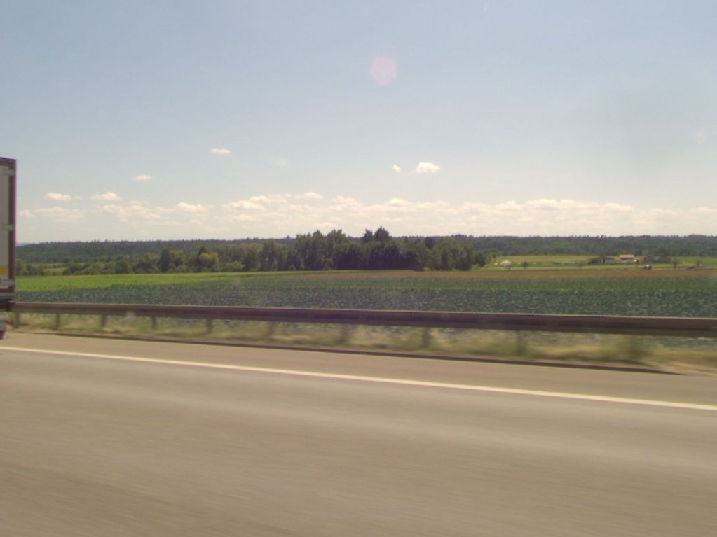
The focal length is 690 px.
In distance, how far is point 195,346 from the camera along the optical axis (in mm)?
16078

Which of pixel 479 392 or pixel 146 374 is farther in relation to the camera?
pixel 146 374

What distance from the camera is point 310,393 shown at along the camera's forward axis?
9.39m

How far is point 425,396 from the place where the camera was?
30.2ft

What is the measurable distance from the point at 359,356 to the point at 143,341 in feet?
20.6

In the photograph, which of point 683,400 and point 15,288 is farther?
point 15,288

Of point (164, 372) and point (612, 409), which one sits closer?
point (612, 409)

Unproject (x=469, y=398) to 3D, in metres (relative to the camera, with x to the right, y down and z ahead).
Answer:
(1.45, 1.64, 9.06)

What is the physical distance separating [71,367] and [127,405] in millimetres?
4284

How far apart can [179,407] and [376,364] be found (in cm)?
503

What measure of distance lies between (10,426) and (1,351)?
28.8 feet

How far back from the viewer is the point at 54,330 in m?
20.4

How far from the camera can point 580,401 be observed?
885cm

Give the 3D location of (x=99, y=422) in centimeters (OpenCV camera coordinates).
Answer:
(-282, 161, 743)

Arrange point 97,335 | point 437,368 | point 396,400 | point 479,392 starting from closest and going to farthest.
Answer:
point 396,400 → point 479,392 → point 437,368 → point 97,335

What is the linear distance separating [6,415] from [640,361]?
960 centimetres

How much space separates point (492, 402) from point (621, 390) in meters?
2.22

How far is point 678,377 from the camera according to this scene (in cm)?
1084

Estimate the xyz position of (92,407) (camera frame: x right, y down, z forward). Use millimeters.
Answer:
(-3250, 1640, 8337)

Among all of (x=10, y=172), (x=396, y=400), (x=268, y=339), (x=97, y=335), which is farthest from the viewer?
(x=97, y=335)

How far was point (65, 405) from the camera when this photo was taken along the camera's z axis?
27.9 ft

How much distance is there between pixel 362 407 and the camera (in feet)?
27.5

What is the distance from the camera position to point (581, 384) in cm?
1031
